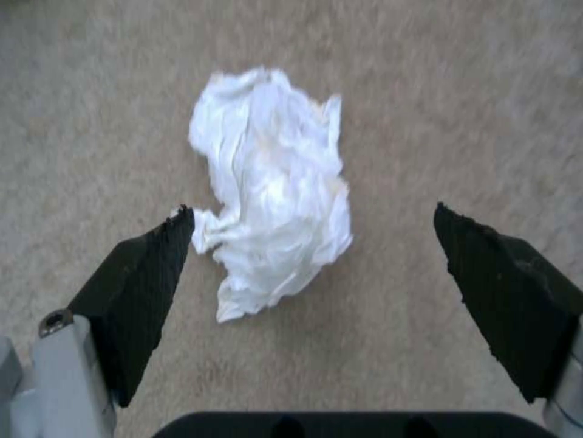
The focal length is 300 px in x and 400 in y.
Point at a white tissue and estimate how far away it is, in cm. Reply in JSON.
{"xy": [268, 140], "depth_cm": 15.6}
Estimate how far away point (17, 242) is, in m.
0.187
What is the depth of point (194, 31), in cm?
20.3
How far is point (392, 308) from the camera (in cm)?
15.2
